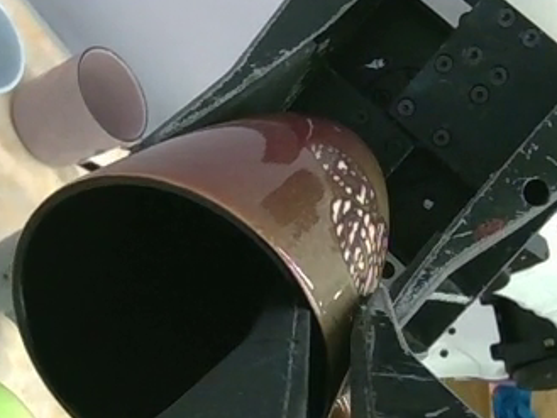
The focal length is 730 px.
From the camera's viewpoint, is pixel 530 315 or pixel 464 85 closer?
pixel 464 85

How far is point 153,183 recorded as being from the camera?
5.00 inches

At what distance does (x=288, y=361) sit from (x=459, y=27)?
0.512 ft

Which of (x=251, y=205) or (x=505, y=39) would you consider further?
(x=505, y=39)

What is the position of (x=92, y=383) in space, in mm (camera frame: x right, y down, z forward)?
(-38, 36, 153)

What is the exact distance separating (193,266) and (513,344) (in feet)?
1.46

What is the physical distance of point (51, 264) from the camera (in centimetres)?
14.2

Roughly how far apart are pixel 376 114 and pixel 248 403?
157 mm

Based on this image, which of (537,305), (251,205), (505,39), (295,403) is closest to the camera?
(295,403)

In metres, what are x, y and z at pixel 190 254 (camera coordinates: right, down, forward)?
(-0.021, 0.011, 0.180)

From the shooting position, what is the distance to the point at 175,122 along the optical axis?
18.2cm

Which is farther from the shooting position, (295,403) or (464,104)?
(464,104)

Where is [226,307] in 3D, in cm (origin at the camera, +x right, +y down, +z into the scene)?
(-1.3, 2.5, 18.7)

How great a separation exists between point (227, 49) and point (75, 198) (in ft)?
2.26

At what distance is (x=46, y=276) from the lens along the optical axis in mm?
142

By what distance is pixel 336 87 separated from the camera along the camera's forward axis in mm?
236

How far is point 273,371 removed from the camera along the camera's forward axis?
9.7 centimetres

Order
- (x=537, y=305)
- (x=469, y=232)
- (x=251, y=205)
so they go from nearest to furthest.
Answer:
1. (x=251, y=205)
2. (x=469, y=232)
3. (x=537, y=305)

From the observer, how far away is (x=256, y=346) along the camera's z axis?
0.353 feet

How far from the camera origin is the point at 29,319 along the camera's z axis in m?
0.14

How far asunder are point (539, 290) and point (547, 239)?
6.5cm

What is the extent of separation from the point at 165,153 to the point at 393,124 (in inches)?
4.24

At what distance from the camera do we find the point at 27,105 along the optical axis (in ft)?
2.16
